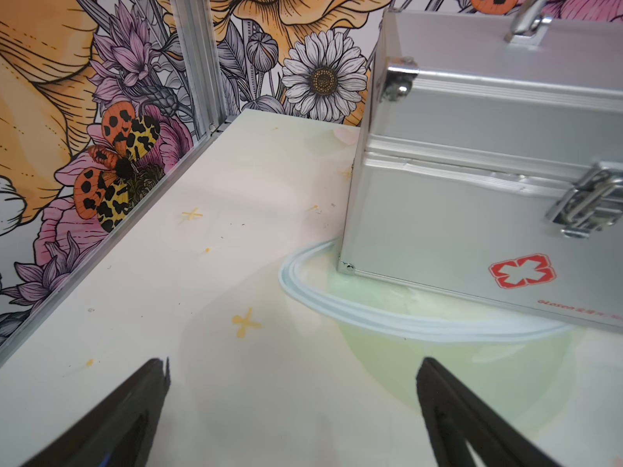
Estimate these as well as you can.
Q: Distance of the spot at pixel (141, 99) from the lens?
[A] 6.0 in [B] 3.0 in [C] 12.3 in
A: C
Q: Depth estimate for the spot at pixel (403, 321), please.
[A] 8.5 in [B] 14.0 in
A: A
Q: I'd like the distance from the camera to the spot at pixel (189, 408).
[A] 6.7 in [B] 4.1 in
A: A
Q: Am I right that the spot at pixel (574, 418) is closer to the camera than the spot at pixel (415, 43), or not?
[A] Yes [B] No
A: B
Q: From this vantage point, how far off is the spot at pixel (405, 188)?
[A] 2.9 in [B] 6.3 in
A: B
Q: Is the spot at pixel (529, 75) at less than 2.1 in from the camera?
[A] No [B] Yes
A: A
